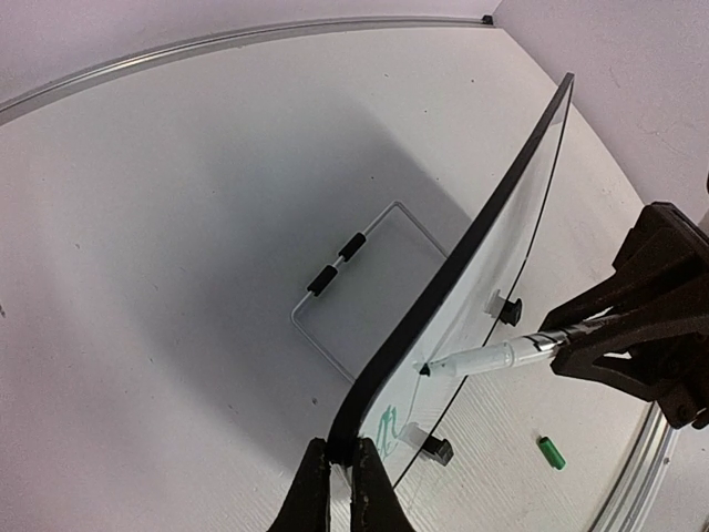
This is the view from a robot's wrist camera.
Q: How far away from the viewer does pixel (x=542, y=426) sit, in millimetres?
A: 325 millimetres
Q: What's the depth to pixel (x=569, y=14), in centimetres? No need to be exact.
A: 58 centimetres
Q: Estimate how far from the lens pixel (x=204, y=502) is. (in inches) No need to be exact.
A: 8 inches
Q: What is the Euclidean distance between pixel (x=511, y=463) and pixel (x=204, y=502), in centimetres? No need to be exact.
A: 27 centimetres
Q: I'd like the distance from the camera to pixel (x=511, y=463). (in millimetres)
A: 298 millimetres
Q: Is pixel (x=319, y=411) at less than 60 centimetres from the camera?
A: yes
